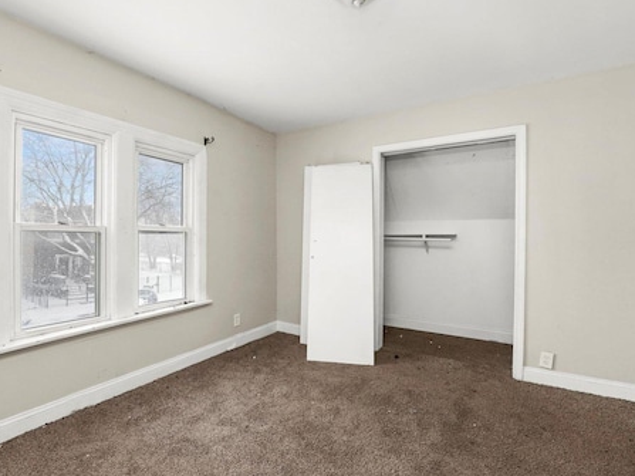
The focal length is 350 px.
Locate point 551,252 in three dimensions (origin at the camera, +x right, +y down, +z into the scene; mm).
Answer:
(1774, 110, 2813)

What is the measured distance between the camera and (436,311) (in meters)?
4.29

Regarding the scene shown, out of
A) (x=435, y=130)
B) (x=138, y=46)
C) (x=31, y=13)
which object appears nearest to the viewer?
(x=31, y=13)

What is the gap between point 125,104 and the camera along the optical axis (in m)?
2.40

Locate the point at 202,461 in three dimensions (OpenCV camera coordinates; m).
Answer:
(-0.59, 1.13, 1.70)

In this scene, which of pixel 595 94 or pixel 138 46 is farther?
pixel 595 94

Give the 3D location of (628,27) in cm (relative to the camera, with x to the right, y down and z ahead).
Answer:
(177, -121, 216)

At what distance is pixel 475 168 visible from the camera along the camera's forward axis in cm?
382

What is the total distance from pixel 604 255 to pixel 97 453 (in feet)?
11.4

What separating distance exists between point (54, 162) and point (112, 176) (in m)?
0.35

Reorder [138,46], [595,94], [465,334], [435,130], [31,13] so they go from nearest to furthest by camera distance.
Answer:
[31,13], [138,46], [595,94], [435,130], [465,334]

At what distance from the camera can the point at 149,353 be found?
2573mm

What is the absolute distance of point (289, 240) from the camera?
13.1ft

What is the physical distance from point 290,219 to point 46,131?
2427mm

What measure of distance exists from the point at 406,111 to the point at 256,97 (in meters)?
1.42

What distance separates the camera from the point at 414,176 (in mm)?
4135

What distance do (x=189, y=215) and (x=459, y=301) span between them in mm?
3165

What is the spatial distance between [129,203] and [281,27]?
62.5 inches

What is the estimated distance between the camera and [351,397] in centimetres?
249

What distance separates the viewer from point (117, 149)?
2.34 metres

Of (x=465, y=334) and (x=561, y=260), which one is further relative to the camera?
(x=465, y=334)

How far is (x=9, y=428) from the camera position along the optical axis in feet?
5.78

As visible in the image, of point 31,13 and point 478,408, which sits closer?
point 31,13
